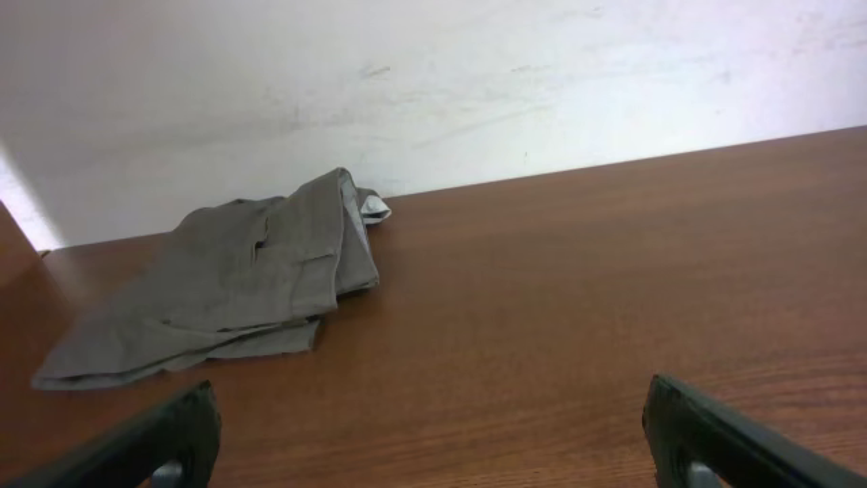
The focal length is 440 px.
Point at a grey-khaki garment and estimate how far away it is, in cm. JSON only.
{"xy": [258, 263], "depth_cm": 43.3}
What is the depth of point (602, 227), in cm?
47.8
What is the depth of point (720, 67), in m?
0.568
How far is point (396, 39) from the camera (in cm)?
53.3
